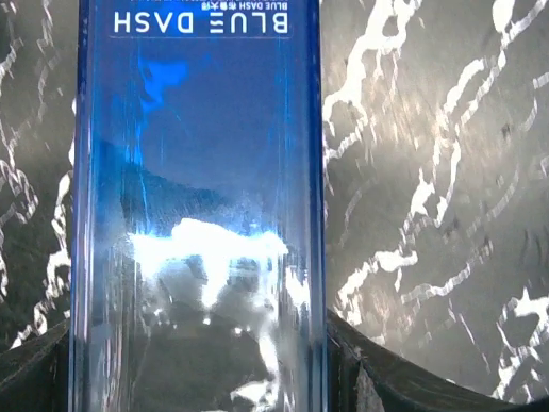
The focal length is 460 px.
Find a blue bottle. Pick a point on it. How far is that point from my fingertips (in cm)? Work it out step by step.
Where the fingertips would meet: pixel (208, 315), depth ≈ 14.9 cm
Blue bottle: pixel (196, 404), depth ≈ 10.3 cm
Ahead = object depth - fingertip depth = 10.3 - 14.9 = -4.6 cm
Right of the fingertips ≈ 0.0 cm
Down from the fingertips ≈ 1.5 cm
Straight-line distance = sqrt(ahead^2 + right^2 + down^2) = sqrt((-4.6)^2 + 0.0^2 + 1.5^2) = 4.8 cm
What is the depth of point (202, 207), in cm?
10.7
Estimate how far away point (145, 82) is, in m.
0.110
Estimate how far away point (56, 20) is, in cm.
26.2
